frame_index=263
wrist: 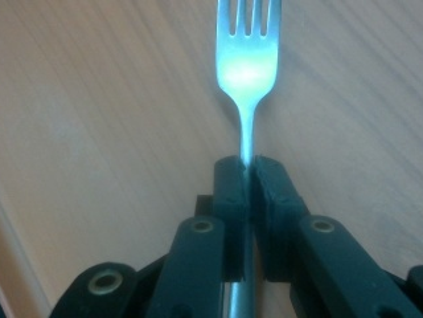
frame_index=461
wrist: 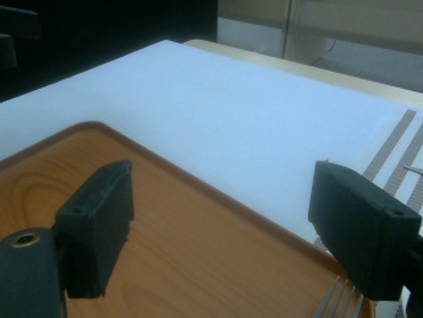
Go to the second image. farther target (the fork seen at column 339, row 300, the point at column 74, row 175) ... The point at column 74, row 175
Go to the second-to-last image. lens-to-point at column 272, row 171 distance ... 3.4 inches
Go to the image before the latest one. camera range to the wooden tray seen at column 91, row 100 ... 5.4 inches
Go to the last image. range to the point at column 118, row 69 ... 20.9 inches
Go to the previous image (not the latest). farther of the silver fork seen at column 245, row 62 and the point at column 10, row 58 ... The point at column 10, row 58
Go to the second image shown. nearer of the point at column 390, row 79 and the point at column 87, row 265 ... The point at column 87, row 265
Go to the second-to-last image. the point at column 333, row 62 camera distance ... 4.5 inches
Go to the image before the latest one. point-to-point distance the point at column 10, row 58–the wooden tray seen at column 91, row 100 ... 2.1 inches
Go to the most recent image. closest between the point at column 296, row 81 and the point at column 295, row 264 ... The point at column 295, row 264
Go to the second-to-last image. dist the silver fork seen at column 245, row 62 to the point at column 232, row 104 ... 1.2 inches
